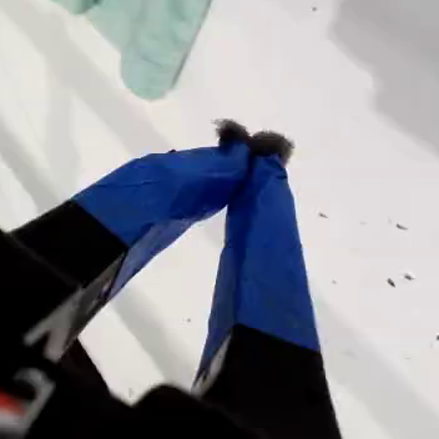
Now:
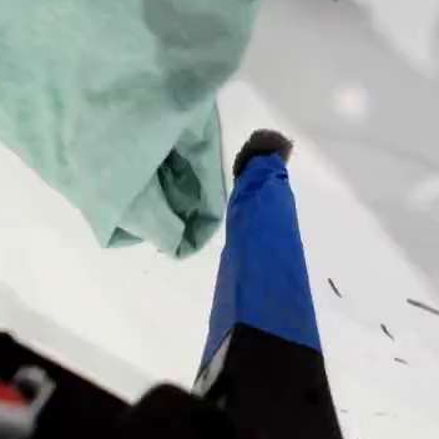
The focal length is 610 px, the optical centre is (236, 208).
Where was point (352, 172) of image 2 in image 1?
out of view
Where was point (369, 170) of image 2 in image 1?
out of view
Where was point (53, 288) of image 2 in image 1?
[86, 24]
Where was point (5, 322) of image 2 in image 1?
[40, 65]
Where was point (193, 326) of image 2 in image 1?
[242, 98]
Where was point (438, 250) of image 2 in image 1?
out of view
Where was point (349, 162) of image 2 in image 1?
out of view
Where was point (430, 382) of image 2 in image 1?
out of view
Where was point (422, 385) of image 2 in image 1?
out of view
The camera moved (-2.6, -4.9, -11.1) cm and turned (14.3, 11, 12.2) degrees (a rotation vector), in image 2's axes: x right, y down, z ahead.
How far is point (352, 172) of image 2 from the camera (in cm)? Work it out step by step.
Same point in image 1: out of view, so can't triangulate
Depth: about 29.1 cm
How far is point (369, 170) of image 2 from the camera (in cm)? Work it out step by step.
Same point in image 1: out of view, so can't triangulate
Depth: about 28.7 cm
